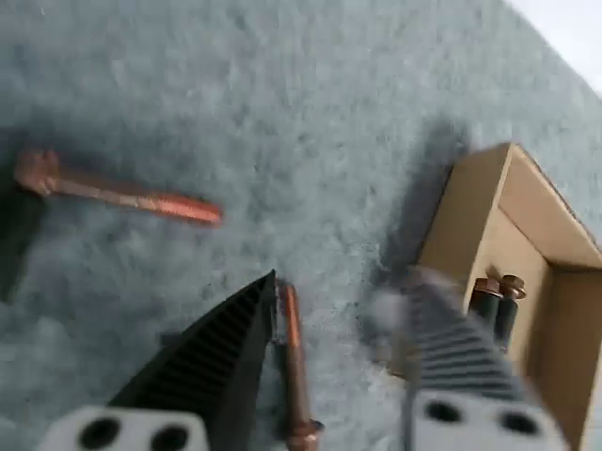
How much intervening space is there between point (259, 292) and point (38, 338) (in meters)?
0.09

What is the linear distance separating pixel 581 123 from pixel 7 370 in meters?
0.48

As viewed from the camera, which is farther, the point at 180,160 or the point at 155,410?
the point at 180,160

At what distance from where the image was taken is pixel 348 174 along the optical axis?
23.3 cm

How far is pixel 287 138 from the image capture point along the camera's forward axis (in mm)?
214

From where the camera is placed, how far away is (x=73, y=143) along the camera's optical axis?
160 mm

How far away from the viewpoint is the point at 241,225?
0.19 meters

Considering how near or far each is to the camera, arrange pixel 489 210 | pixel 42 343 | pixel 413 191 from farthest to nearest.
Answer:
pixel 413 191 > pixel 489 210 > pixel 42 343

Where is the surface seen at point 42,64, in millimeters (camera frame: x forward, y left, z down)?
(158, 96, -61)

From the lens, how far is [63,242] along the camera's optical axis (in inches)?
6.03

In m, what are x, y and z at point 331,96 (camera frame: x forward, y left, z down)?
(0.235, -0.018, -0.072)

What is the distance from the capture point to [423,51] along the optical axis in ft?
0.94

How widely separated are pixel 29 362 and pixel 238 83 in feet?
0.47

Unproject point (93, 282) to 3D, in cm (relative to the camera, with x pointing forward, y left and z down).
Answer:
(15.7, 7.6, 2.0)

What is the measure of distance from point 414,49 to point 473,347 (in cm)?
23.7

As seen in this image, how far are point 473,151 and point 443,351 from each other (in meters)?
0.24

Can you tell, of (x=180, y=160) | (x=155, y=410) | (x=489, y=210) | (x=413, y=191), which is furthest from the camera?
(x=413, y=191)

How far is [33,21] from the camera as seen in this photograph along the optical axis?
0.522 feet

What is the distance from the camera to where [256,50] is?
0.695 feet

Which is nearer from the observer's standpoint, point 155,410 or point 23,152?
point 155,410

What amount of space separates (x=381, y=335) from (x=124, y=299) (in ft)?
0.44

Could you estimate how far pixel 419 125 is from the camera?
0.897 ft

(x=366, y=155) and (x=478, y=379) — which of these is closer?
(x=478, y=379)
